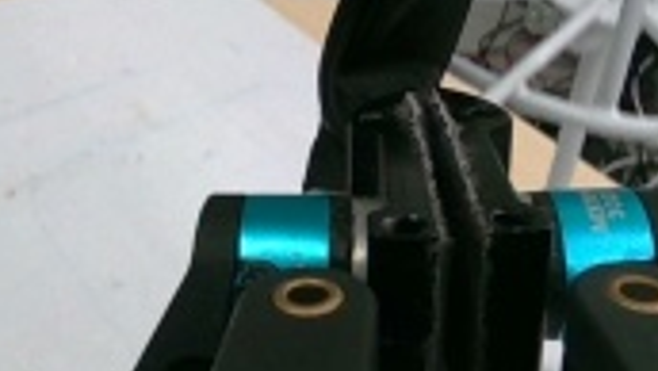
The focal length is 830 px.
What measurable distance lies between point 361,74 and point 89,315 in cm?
25.3

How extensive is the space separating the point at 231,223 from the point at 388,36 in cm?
5.7

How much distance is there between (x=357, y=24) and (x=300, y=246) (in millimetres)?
54

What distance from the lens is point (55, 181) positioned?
16.47 inches

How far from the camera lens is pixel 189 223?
0.400 meters

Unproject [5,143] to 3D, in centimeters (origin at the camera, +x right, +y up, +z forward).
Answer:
(-17.1, 2.3, 43.9)

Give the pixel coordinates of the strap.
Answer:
(407, 9)

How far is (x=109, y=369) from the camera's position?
0.336m

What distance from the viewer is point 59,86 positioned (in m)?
0.479

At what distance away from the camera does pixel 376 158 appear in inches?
4.47

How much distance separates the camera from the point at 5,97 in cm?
47.0

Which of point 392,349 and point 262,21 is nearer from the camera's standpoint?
point 392,349

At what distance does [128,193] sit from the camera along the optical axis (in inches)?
16.32

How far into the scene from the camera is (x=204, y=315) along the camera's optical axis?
0.082 metres

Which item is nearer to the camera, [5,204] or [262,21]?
[5,204]

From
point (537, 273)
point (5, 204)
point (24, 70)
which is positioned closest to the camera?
point (537, 273)

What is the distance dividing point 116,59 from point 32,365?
225 millimetres

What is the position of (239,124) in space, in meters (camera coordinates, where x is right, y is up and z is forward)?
(-0.050, 0.034, 0.459)
